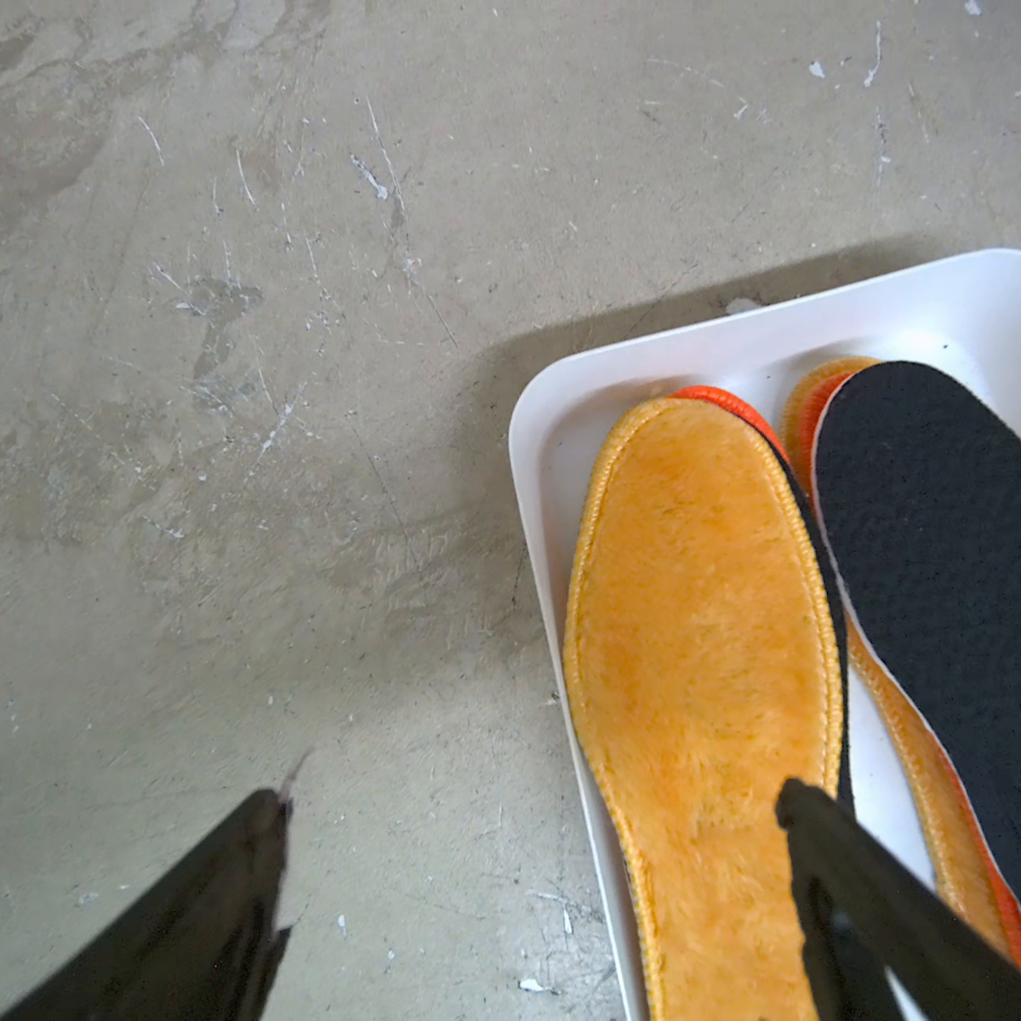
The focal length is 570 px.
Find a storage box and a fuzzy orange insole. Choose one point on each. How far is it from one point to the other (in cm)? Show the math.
Storage box: pixel (983, 313), depth: about 20.5 cm
Fuzzy orange insole: pixel (705, 696), depth: about 17.1 cm
Difference across the image: about 16.0 cm
Depth difference = 20.5 - 17.1 = 3.4 cm
Straight-line distance = sqrt(difference across the image^2 + depth difference^2) = sqrt(16.0^2 + 3.4^2) = 16.4 cm
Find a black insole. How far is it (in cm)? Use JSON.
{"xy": [1001, 618], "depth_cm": 17.8}
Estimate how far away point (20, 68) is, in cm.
26.9
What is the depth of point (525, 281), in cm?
23.6
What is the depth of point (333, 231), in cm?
24.5
